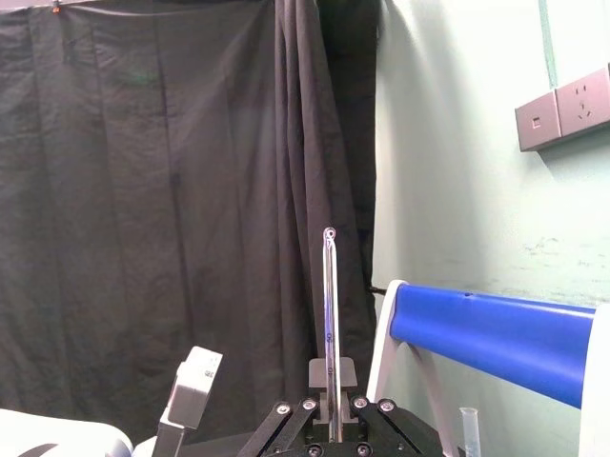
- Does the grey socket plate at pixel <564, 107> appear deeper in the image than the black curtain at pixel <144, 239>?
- No
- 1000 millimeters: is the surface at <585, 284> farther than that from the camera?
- No
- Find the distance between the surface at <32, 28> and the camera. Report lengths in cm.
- ~115.4 centimeters
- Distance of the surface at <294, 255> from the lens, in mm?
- ~1008 millimeters
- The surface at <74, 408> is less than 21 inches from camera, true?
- No
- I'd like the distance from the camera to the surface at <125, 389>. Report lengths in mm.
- ~1115 millimeters
